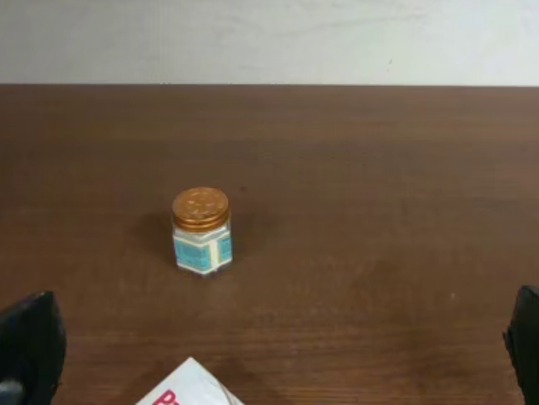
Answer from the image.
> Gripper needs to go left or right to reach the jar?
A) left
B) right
A) left
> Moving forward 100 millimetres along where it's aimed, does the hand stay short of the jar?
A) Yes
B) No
A) Yes
